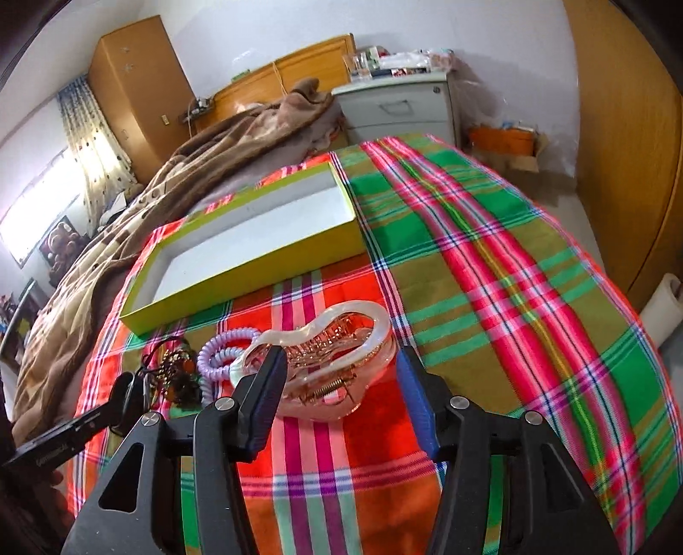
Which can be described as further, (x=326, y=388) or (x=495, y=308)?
(x=495, y=308)

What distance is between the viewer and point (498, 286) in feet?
0.511

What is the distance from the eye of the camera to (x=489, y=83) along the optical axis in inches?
28.25

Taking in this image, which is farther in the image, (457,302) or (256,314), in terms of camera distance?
(256,314)

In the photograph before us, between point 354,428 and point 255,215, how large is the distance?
11.20 inches

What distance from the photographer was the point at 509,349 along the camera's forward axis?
126 mm

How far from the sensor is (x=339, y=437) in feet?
0.409

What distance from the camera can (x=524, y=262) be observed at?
15.9 cm

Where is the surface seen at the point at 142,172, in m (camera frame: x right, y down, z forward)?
(-1.794, -1.036, 1.719)

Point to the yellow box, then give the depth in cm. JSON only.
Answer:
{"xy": [252, 261], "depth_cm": 19.8}

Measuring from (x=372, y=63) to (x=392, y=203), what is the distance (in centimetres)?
92.3

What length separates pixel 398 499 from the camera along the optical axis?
0.301ft

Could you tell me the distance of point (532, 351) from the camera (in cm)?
11.9

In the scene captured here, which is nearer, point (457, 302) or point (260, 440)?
point (260, 440)

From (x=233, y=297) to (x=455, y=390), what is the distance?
19.2 cm

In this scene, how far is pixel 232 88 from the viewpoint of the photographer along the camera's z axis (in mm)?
1262

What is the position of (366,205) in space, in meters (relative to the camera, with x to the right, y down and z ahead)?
(0.028, -0.086, 0.267)

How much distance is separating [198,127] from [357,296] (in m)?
2.259
